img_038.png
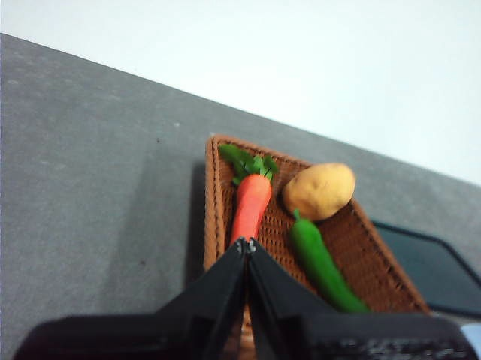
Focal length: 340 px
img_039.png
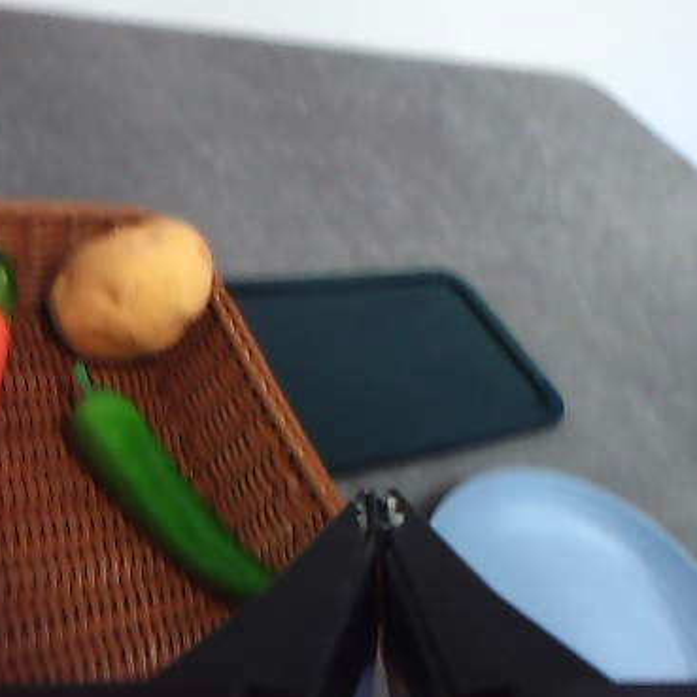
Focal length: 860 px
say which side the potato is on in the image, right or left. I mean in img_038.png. right
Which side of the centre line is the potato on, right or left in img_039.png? left
